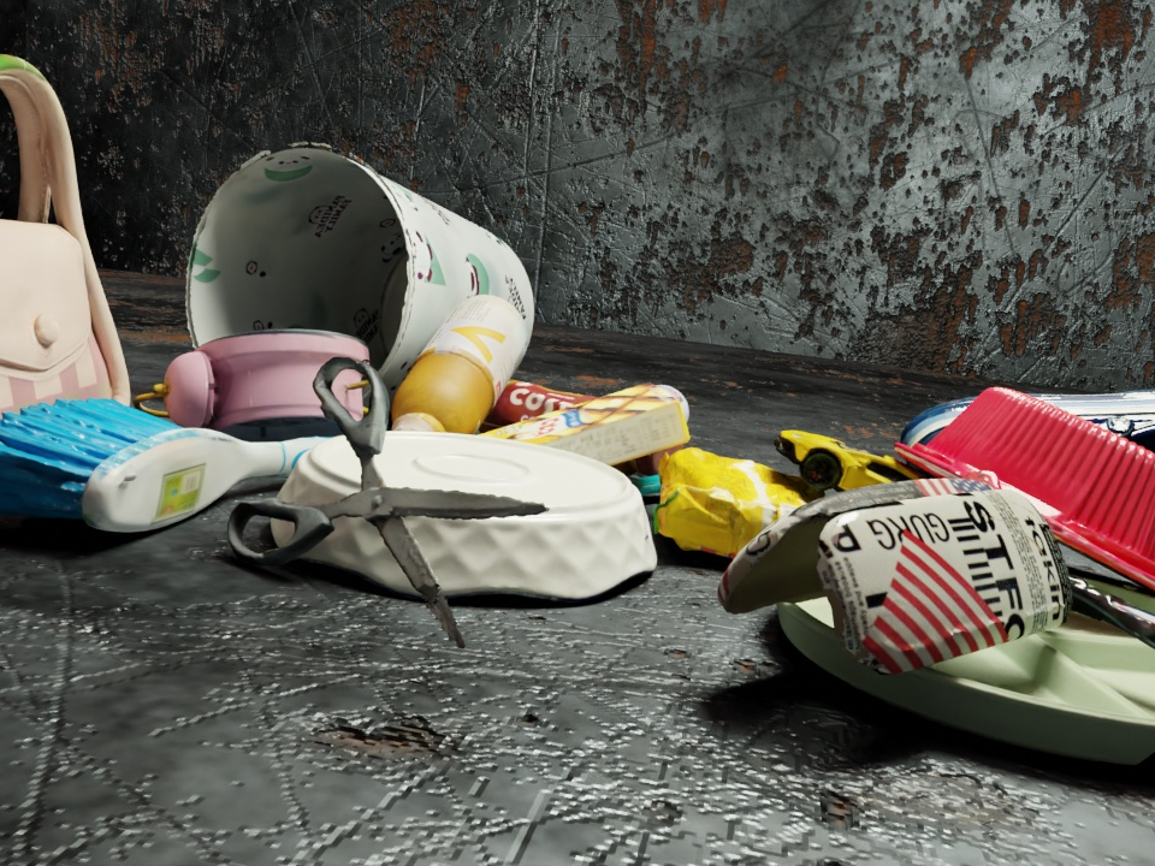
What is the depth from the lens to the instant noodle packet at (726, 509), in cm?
65.5
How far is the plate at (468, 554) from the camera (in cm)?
59.2
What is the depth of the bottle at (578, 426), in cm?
85.5
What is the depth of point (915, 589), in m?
0.41
